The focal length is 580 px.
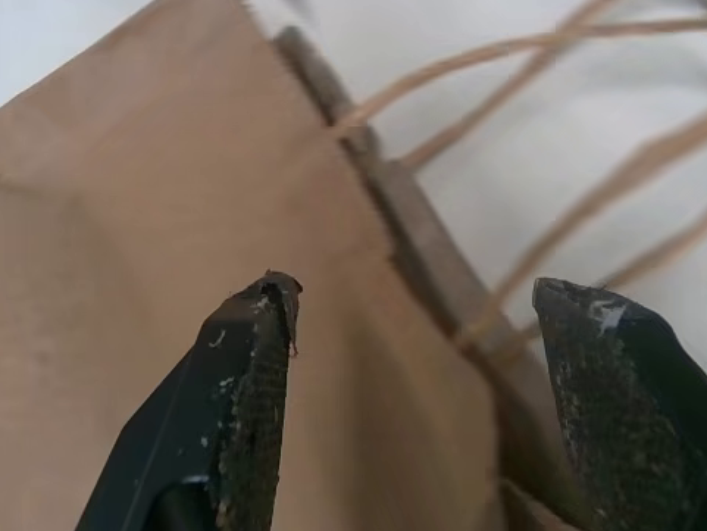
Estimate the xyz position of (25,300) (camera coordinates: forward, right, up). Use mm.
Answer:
(146, -82, -9)

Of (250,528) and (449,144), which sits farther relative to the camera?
(449,144)

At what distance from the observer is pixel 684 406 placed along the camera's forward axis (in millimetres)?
64

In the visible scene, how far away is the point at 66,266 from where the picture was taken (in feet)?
0.494

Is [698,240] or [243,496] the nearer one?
[243,496]

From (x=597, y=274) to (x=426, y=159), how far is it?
6.3 cm

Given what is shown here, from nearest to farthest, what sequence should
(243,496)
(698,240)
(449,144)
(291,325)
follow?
1. (243,496)
2. (291,325)
3. (698,240)
4. (449,144)

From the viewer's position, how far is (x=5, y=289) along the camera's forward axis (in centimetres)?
14.7

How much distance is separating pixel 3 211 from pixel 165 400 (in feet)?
0.379

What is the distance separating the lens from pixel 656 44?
152mm

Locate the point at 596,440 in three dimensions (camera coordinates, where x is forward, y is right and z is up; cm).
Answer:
(8.0, 3.4, -2.4)

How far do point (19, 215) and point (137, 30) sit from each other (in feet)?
0.195

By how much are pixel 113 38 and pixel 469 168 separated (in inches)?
4.22

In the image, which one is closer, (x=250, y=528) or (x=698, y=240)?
(x=250, y=528)

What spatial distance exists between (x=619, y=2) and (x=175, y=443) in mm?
163

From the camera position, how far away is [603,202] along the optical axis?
0.495 feet

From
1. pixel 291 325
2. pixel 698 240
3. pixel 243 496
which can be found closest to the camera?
pixel 243 496

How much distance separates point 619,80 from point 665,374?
0.114 metres

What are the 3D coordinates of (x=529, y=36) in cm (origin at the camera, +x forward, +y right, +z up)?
(17.1, 5.3, 6.9)

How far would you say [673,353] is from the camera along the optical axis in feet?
0.231

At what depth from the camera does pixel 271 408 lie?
0.273ft

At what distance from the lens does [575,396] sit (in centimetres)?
8.7

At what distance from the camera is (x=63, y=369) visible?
0.465 ft
